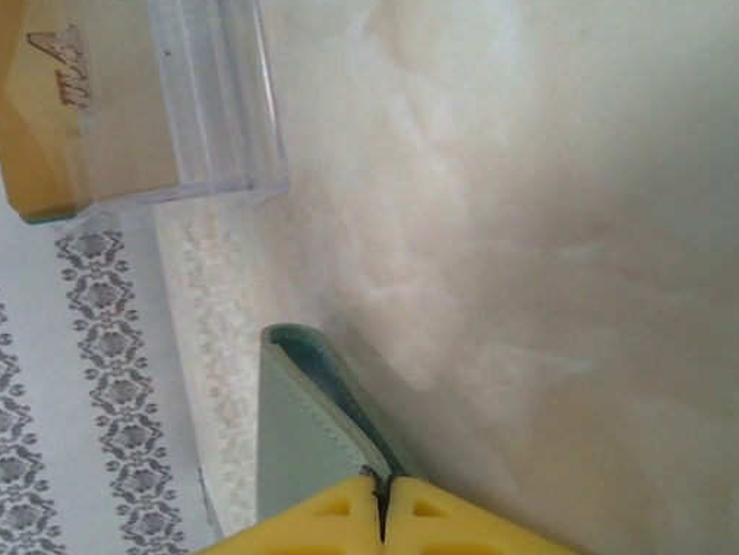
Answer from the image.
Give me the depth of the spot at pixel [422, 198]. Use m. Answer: 0.088 m from the camera.
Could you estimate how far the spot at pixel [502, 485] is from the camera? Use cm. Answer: Somewhere near 8.2 cm.
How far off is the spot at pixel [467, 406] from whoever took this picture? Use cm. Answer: Depth: 8.7 cm.
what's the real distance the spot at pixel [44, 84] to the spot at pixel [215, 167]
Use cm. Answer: About 5.8 cm.
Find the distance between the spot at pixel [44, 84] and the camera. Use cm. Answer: Roughly 17.6 cm.
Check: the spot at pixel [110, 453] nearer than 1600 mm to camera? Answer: Yep.
